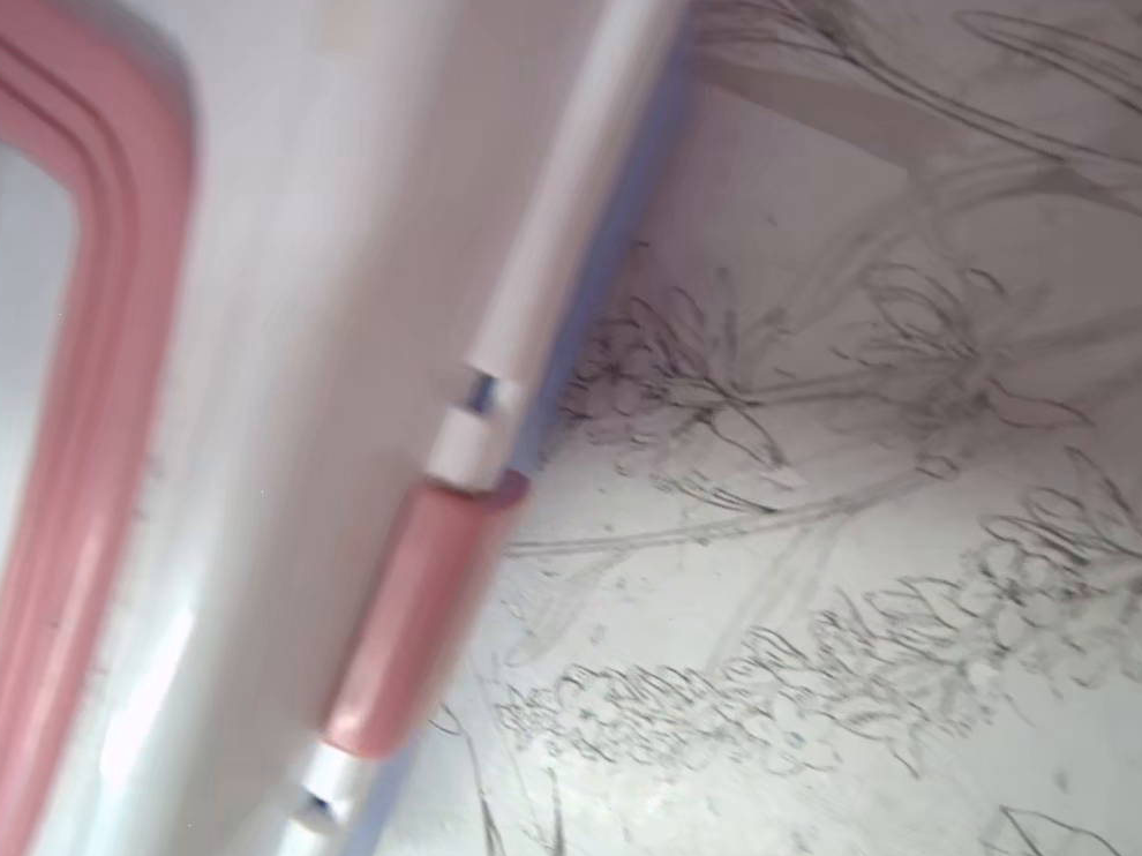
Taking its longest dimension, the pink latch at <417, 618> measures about 5.0 centimetres.
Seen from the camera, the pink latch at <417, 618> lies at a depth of 13.1 centimetres.
